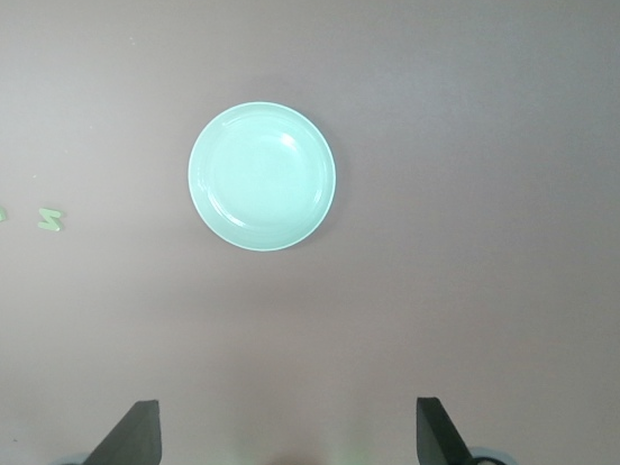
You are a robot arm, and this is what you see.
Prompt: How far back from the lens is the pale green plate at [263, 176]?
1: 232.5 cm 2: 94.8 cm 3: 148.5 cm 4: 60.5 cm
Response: 4

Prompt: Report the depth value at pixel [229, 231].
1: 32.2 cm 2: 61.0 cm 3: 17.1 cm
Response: 2

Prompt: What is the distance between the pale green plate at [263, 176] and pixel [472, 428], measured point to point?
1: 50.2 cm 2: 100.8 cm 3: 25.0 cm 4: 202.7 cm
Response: 1

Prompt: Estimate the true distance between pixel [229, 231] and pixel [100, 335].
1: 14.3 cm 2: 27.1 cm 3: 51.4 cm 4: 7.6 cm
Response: 2

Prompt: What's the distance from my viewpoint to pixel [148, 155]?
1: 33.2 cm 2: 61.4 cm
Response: 2

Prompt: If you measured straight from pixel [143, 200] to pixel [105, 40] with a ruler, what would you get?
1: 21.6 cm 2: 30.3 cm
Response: 1

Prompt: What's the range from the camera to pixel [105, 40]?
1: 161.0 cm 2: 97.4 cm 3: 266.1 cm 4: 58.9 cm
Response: 4

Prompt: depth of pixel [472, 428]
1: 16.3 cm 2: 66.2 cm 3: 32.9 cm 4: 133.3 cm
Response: 2

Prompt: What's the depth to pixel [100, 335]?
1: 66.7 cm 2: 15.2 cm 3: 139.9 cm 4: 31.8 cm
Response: 1

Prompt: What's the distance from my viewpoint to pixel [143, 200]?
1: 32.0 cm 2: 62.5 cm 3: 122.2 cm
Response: 2

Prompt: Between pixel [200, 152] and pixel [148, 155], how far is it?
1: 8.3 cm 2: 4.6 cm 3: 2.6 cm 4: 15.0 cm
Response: 1

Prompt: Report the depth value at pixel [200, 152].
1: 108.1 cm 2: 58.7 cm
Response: 2

